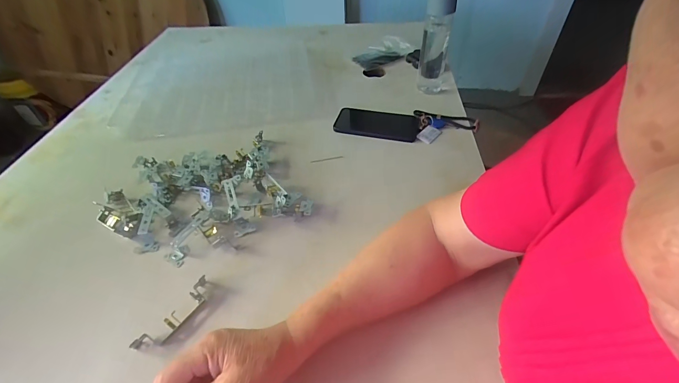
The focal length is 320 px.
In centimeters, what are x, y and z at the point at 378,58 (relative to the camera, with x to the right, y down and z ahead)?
(10.6, -35.4, 86.3)

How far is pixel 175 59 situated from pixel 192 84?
0.23 m

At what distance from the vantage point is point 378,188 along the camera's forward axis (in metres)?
0.57

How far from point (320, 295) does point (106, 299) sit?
29.6 cm

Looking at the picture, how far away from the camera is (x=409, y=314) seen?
1.256 feet

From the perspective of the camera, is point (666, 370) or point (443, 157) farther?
point (443, 157)

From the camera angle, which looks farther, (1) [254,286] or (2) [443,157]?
(2) [443,157]

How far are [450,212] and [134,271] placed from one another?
17.03 inches

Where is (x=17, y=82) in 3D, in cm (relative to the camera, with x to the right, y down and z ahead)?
(-181.2, -61.4, 183.2)

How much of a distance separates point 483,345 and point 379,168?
0.32m

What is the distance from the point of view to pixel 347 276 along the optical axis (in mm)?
367

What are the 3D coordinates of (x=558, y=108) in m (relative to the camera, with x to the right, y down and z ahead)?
(1.456, -0.549, 2.138)

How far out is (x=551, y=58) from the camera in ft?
6.17

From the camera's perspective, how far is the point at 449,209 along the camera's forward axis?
38.7 centimetres

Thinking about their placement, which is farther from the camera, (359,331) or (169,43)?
(169,43)

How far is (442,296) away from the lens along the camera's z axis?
399 millimetres

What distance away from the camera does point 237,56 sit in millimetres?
903

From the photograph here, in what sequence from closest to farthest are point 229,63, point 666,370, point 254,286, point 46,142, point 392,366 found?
1. point 666,370
2. point 392,366
3. point 254,286
4. point 46,142
5. point 229,63

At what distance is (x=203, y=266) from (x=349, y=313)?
0.23 metres

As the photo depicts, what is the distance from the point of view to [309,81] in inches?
32.93

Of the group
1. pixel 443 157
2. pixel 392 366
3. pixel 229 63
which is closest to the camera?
pixel 392 366

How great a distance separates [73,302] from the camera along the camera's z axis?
1.366 feet

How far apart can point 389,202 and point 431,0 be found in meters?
0.38
